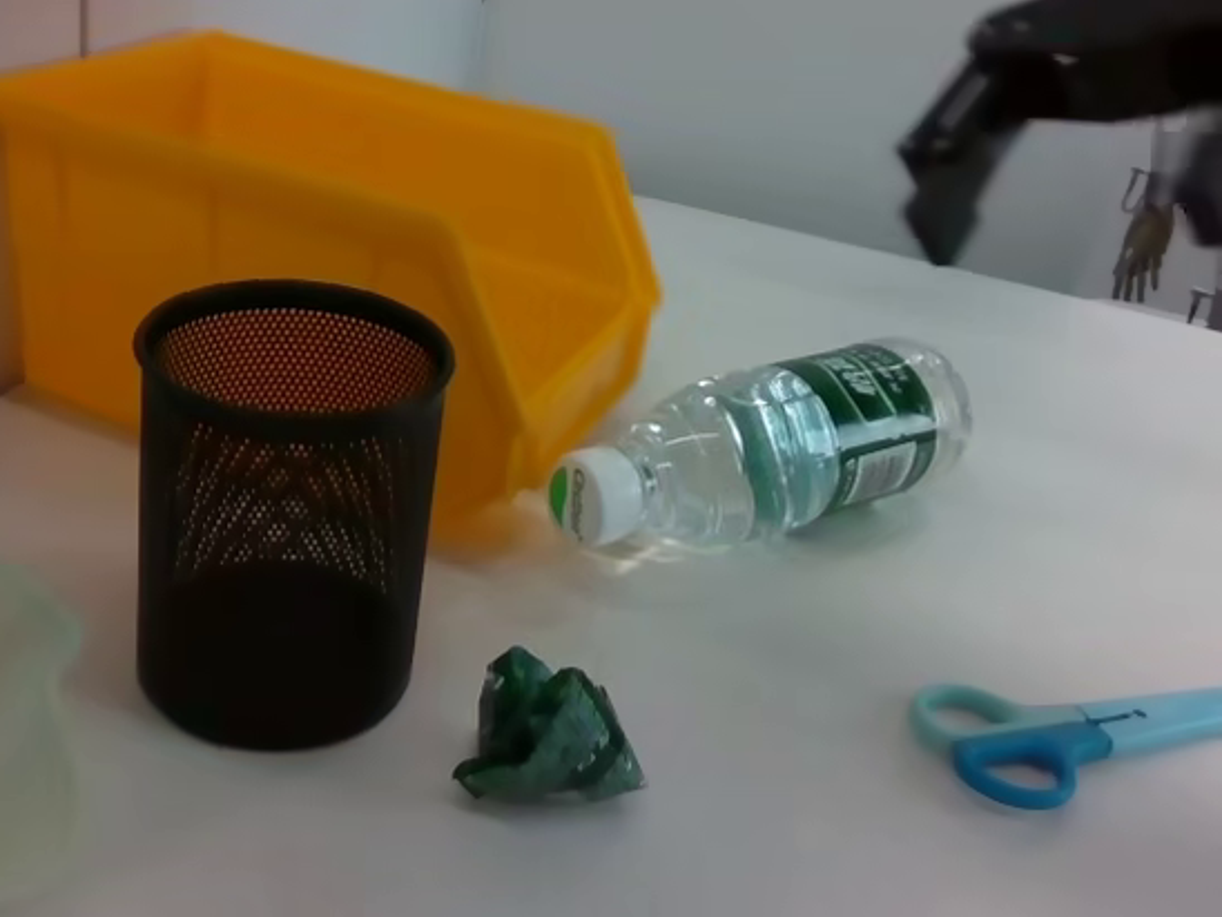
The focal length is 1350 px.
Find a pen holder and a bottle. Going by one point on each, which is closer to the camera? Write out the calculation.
Pen holder: at (293, 393), depth ~ 39.5 cm
Bottle: at (754, 454), depth ~ 45.9 cm
Depths: 39.5 < 45.9
Closer to the camera: pen holder
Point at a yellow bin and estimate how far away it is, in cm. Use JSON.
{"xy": [179, 163], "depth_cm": 43.5}
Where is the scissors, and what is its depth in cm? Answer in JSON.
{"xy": [1051, 739], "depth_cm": 40.0}
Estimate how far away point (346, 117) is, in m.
0.551
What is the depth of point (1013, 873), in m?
0.362
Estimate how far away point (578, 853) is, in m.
0.348
